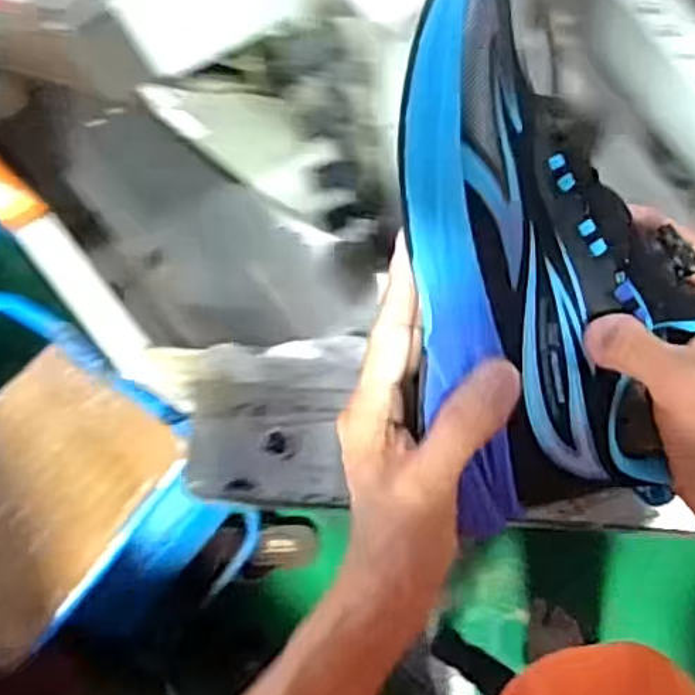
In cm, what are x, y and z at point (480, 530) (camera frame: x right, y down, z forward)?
(6.5, 8.3, 36.6)

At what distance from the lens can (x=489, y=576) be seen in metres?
1.483

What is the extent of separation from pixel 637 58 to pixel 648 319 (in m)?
0.445

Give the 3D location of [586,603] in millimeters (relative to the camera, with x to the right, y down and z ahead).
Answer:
(456, 475, 1444)

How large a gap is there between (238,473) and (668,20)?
57.9 centimetres

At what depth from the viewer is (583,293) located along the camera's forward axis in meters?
0.338

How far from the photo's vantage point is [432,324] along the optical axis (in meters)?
0.341

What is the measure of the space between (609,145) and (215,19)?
46.0 cm

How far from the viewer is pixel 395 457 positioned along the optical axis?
35.1cm

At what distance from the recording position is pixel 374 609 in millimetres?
352

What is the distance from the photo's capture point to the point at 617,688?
16.50 inches

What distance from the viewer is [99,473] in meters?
1.206

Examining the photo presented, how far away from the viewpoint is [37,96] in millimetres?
1003

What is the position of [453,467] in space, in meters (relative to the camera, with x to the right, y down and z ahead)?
(0.048, 0.049, 0.333)

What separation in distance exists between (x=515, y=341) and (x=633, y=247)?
7.3 cm

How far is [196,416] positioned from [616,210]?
1.753 feet

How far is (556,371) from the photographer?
0.343 metres
